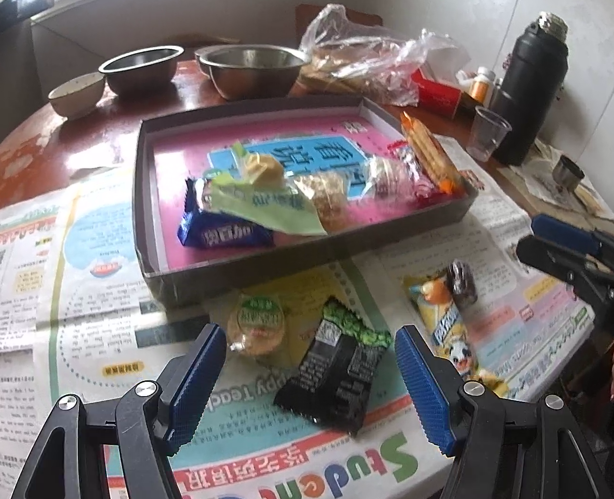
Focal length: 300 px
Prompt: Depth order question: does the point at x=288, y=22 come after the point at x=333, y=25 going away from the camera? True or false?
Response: True.

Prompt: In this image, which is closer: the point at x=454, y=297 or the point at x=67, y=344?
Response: The point at x=67, y=344.

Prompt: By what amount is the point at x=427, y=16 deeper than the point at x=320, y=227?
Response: Approximately 24.2 inches.

